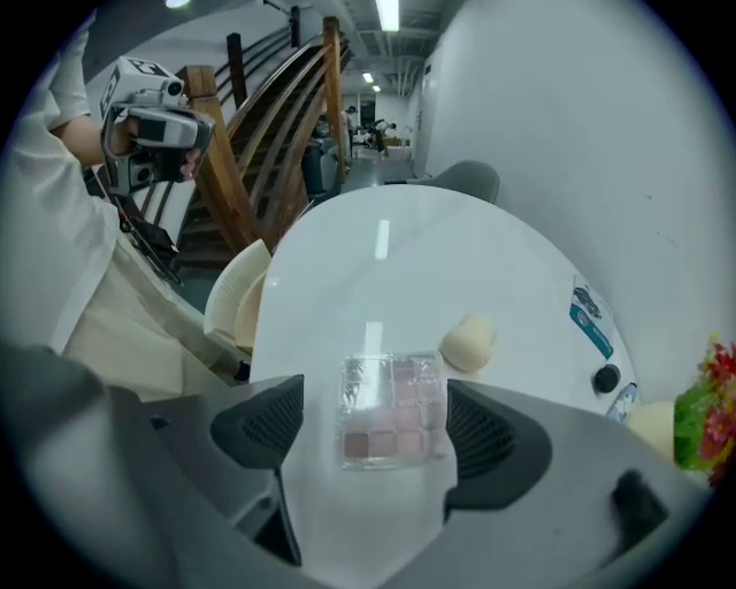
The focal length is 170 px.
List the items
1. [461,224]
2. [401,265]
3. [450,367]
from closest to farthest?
[450,367], [401,265], [461,224]

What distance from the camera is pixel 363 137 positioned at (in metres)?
3.55

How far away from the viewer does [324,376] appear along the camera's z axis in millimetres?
140

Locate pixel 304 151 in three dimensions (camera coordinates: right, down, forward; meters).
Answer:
(-0.690, -1.421, 1.379)

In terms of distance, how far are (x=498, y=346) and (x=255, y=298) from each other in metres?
0.47

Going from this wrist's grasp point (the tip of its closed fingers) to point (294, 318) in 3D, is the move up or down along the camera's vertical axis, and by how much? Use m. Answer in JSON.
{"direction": "up", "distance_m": 0.027}

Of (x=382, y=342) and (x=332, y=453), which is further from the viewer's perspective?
(x=382, y=342)

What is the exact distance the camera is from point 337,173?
6.355 feet

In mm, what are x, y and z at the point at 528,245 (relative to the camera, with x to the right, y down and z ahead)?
(304, -94, 268)

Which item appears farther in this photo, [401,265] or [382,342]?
[401,265]

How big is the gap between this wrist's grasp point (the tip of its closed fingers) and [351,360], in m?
0.04

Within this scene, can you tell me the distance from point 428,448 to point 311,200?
2212 mm

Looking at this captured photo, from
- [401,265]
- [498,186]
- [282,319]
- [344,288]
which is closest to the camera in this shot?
[282,319]

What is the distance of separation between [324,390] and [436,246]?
0.23 m

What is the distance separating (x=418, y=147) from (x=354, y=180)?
1.36 meters

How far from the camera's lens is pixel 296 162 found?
4.278 feet

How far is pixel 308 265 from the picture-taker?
22.1 centimetres

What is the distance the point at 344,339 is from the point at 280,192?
5.020ft

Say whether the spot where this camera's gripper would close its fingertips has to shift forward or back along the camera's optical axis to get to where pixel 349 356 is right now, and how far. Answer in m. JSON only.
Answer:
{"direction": "forward", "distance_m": 0.045}

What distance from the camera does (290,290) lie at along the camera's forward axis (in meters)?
0.20

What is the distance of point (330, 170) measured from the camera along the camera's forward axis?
5.763 feet

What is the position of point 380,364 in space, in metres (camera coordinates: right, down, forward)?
(0.006, 0.062, 0.147)

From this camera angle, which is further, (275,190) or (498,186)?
(275,190)

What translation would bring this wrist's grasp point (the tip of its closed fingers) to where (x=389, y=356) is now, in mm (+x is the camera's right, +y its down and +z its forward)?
(21, 3, 45)

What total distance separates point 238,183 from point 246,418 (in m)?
1.04

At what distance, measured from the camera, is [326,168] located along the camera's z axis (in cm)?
167.1

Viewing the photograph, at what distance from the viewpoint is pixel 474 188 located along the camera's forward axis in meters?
0.58
